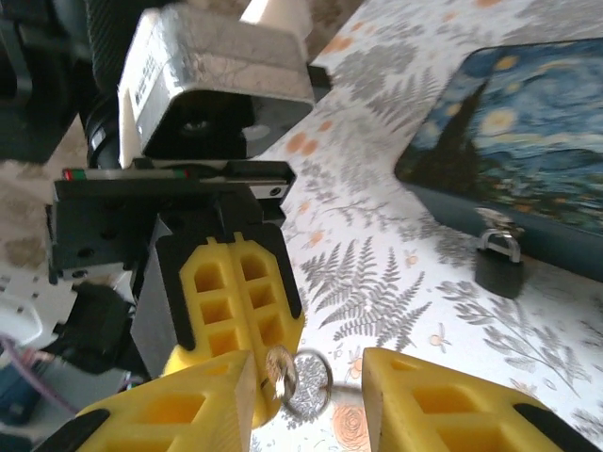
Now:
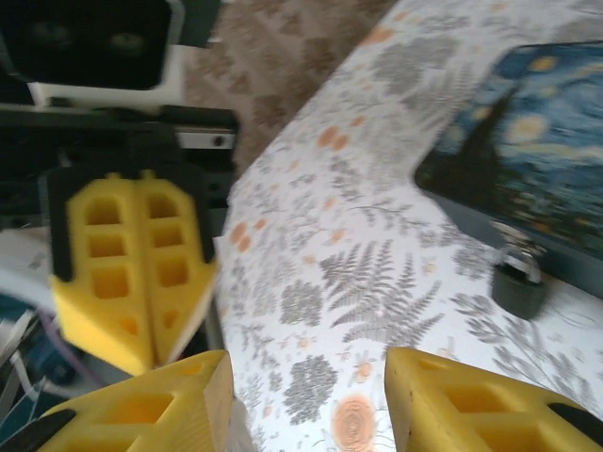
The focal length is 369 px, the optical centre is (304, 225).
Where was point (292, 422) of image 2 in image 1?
[289, 426]
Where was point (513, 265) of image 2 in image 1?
[493, 248]
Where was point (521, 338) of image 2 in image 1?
[507, 316]
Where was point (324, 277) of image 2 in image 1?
[307, 279]
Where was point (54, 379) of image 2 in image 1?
[7, 419]
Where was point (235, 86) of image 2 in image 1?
hidden
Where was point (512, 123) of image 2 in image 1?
[484, 117]
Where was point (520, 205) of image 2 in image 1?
[501, 190]
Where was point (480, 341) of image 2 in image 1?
[468, 324]
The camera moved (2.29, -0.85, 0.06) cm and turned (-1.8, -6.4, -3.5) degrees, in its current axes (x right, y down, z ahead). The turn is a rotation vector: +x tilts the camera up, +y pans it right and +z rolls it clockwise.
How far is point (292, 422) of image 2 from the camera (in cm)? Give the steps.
In image 1: (289, 426)
Lens distortion: small
Corrected for the turn = (289, 426) rotated by (1.8, 6.4, 3.5) degrees = (318, 411)
Shift in x = 318 − 292 = 26 px
Pixels from centre = 318 − 304 = 14 px
Depth = (focal length × move right − pixels from centre × move ahead) ÷ shift = (369 × 2.29 − 14 × 0.06) ÷ 26 = (845.01 − 0.84) ÷ 26 = 844.17 ÷ 26 = 32.5 cm
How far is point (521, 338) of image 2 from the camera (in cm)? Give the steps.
In image 1: (507, 316)
Lens distortion: small
Corrected for the turn = (507, 316) rotated by (1.8, 6.4, 3.5) degrees = (556, 324)
Shift in x = 556 − 521 = 35 px
Pixels from centre = 556 − 304 = 252 px
Depth = (focal length × move right − pixels from centre × move ahead) ÷ shift = (369 × 2.29 − 252 × 0.06) ÷ 35 = (845.01 − 15.12) ÷ 35 = 829.89 ÷ 35 = 23.7 cm
